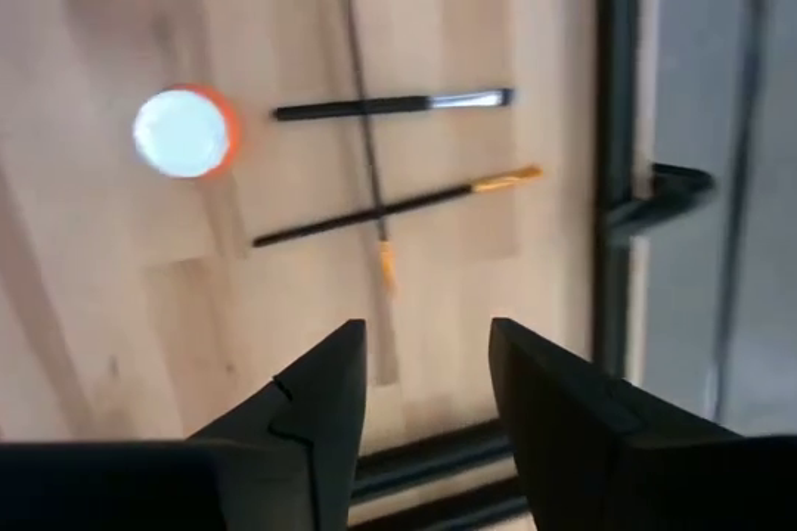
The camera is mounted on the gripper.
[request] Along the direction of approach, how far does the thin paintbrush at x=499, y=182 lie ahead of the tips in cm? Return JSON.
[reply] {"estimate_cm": 19.0}
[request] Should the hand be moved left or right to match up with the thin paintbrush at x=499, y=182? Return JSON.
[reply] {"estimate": "right"}
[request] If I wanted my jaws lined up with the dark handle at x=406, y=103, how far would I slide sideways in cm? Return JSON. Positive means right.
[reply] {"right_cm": -0.3}
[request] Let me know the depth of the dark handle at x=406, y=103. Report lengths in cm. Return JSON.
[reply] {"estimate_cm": 26.0}
